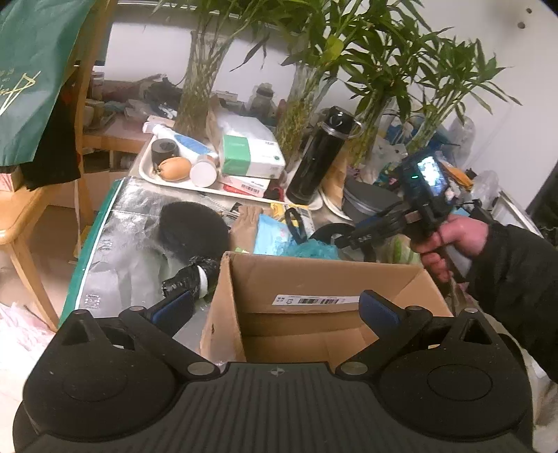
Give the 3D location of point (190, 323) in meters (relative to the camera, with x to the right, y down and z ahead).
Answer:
(-0.114, 0.121, 0.314)

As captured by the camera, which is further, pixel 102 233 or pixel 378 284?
pixel 102 233

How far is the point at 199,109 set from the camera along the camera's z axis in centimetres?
55.2

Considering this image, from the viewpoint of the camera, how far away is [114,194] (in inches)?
16.43

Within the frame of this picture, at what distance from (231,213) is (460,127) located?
56.69 inches

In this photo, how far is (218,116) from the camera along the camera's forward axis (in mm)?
599

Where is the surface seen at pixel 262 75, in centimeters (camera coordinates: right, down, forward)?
(-6.1, -67.8, 96.9)

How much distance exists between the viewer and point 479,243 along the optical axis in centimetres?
25.0

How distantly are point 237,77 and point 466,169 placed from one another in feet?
4.391

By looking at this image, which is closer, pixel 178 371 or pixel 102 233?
pixel 178 371

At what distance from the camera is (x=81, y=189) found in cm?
63.0

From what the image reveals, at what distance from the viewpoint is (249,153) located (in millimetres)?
516

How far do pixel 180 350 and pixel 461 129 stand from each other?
163.2 cm

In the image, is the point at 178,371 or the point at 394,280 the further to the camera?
the point at 394,280

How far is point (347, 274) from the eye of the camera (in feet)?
0.848

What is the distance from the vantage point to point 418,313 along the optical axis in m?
0.089

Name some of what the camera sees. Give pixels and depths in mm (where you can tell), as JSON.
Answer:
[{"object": "black round sponge", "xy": [192, 230], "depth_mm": 373}, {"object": "teal puff", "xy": [314, 249], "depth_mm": 352}, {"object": "open cardboard box", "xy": [314, 279], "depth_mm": 249}, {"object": "black roll", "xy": [190, 279], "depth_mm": 317}, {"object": "foil-covered table", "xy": [122, 251], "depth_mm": 345}, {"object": "wooden chair", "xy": [21, 216]}]

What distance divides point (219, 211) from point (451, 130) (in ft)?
4.688
